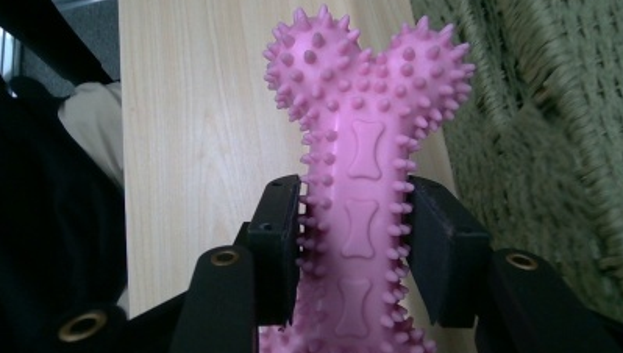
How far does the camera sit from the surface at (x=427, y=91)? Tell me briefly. It's about 7.9 centimeters away.
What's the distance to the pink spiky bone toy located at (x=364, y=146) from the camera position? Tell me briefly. 7.8 centimeters or so.
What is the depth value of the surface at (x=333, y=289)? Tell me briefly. Approximately 7.6 centimeters.
